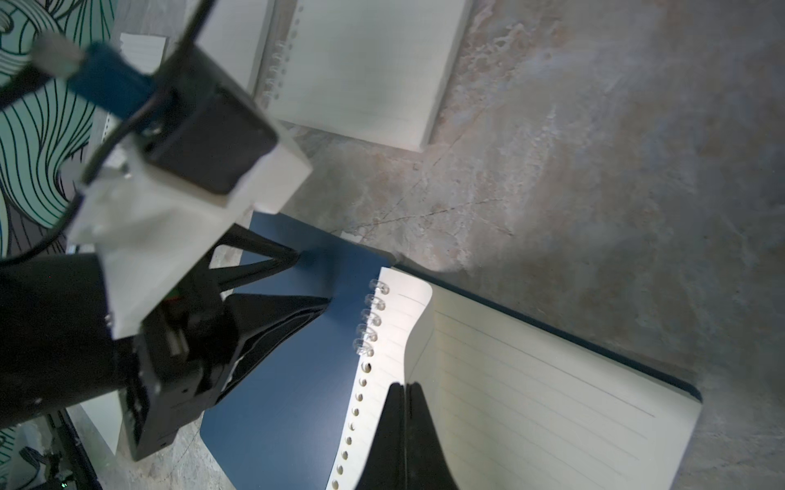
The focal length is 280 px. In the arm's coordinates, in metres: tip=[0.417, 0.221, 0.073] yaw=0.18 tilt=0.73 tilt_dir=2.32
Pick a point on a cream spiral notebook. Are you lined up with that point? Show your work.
Cream spiral notebook: at (549, 417)
Spot straight below the gripper: (451, 353)
Error right in the image ≈ 0.047 m
Error up in the image ≈ -0.024 m
Image right, in the arm's axes = (cos(yaw), sin(yaw)) = (cos(0.18), sin(0.18)) = (0.984, 0.179)
Image up, in the arm's axes = (-sin(yaw), cos(yaw)) = (-0.179, 0.984)
Move = error right × image right + error up × image up = 0.047 × (0.984, 0.179) + (-0.024) × (-0.179, 0.984) = (0.051, -0.015) m
New position = tip + move = (0.417, 0.221) + (0.051, -0.015) = (0.468, 0.206) m
Distance to move = √(0.051² + (-0.015)²) = 0.053 m
Lined up (within 0.02 m)? 0.053 ≥ 0.02, so no
